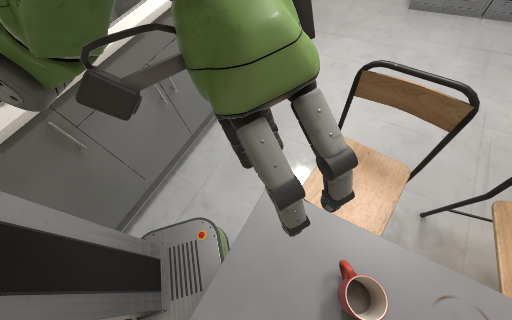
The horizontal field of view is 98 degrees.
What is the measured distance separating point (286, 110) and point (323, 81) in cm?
44.1

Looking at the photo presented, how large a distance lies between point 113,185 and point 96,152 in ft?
0.737

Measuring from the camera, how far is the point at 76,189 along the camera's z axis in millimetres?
1013

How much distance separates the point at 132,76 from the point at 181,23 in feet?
0.124

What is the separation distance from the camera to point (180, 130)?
57.34 inches

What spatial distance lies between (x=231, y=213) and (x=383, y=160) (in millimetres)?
903

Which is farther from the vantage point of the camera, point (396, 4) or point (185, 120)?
point (396, 4)

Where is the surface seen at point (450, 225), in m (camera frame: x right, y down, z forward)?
(1.065, 0.359, 1.214)

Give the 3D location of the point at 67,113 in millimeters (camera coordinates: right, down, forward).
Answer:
(-739, -182, 869)

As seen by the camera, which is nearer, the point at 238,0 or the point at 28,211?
the point at 238,0

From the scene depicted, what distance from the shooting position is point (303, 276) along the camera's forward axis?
54.6cm

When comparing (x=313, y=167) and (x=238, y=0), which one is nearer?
(x=238, y=0)

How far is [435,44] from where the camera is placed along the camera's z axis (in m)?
1.937

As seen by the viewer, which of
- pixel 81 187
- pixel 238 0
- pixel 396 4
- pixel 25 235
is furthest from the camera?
pixel 396 4

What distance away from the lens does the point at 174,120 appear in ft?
4.515

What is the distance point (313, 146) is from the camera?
0.132 meters

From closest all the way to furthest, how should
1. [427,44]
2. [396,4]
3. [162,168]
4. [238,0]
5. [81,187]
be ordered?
[238,0], [81,187], [162,168], [427,44], [396,4]

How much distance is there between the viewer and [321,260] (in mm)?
559

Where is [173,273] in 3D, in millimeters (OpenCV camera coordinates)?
(-386, 532, 1039)

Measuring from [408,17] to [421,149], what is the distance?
1562mm

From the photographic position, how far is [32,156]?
825mm

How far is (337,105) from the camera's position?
1737 mm

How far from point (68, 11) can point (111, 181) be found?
1.196 m
